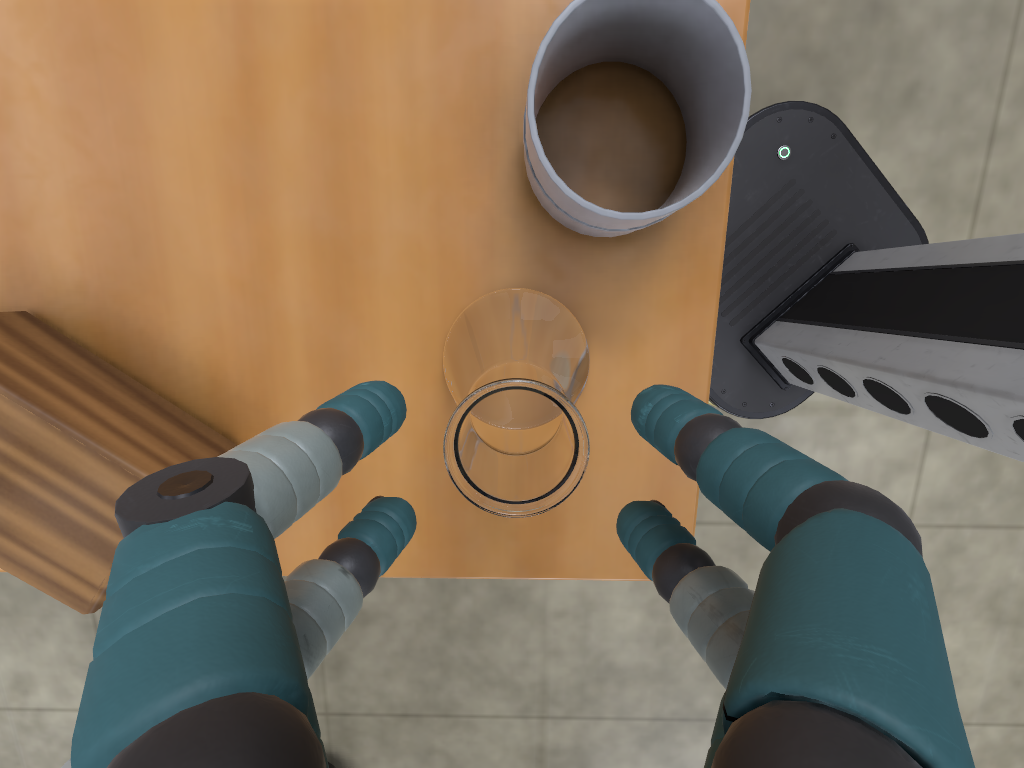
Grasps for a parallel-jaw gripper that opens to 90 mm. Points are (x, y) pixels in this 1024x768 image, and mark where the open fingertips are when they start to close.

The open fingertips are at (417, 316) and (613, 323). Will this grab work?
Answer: No

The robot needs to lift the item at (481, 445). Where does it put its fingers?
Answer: [[422, 417], [609, 417]]

